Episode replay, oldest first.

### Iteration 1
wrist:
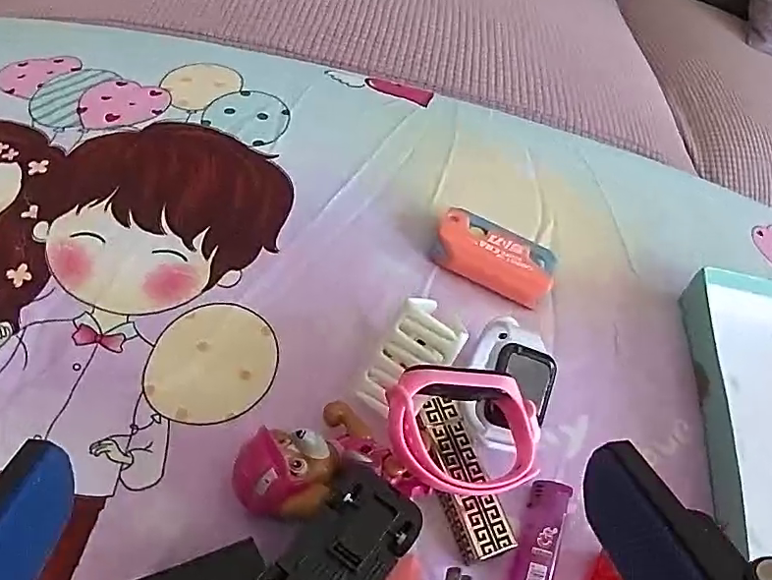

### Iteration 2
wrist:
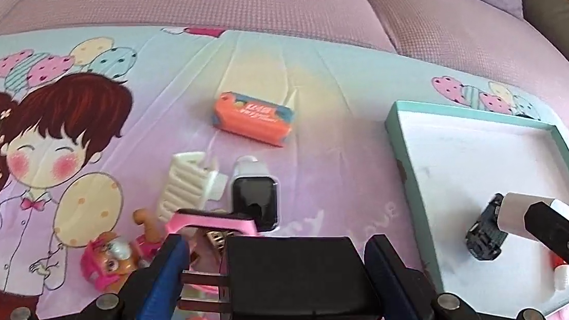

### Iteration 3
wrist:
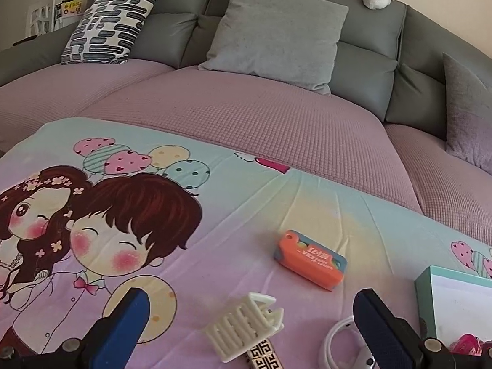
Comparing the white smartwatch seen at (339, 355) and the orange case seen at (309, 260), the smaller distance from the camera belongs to the white smartwatch.
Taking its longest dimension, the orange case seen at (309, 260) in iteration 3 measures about 6.9 centimetres.
